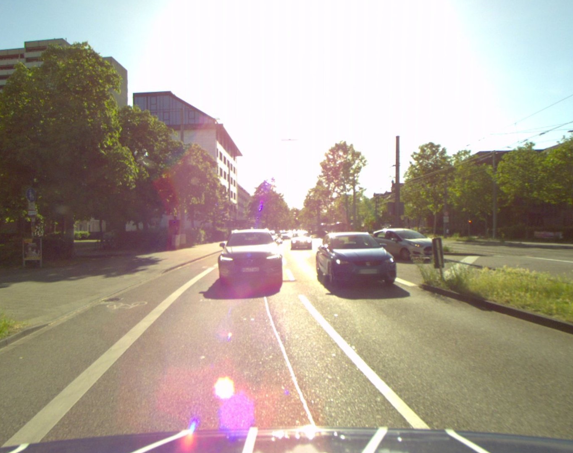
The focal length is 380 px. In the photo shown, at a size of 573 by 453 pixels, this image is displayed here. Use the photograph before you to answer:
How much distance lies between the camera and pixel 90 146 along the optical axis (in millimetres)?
16706

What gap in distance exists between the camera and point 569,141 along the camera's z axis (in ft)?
130

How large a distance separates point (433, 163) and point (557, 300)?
4223 centimetres

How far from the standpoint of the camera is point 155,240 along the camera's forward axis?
26.9 m

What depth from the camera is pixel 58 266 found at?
1659 centimetres

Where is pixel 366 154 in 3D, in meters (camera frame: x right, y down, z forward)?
(8.94, -8.26, 45.76)

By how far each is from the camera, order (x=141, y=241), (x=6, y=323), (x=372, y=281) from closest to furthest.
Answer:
1. (x=6, y=323)
2. (x=372, y=281)
3. (x=141, y=241)

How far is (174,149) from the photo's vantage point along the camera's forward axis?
27.4 m

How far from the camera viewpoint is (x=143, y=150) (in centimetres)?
2590

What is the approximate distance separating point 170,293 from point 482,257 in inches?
553

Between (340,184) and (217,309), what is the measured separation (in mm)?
41217

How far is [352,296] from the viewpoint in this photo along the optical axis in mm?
9185

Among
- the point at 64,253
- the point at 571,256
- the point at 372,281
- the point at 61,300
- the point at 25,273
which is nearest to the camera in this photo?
the point at 61,300

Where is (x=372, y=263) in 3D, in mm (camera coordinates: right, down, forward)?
(2318, 1050, 10946)

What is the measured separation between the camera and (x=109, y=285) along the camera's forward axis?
11.8 metres

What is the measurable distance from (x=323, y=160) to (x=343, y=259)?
119ft

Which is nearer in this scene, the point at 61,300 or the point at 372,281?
the point at 61,300

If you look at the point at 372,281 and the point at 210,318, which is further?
the point at 372,281

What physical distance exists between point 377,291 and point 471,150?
62.5m

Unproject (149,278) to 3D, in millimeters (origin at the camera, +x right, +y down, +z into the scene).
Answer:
(-5206, 1947, 13842)

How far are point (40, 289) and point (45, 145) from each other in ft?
28.6

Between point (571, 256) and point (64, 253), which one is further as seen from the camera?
point (64, 253)

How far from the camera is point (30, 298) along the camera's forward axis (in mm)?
9231
